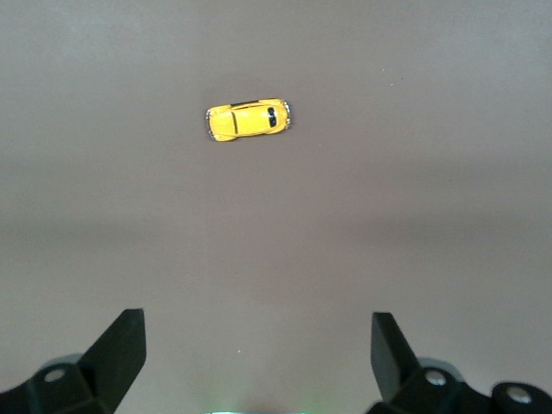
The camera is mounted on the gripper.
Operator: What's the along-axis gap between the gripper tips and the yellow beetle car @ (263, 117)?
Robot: About 35.7 centimetres.
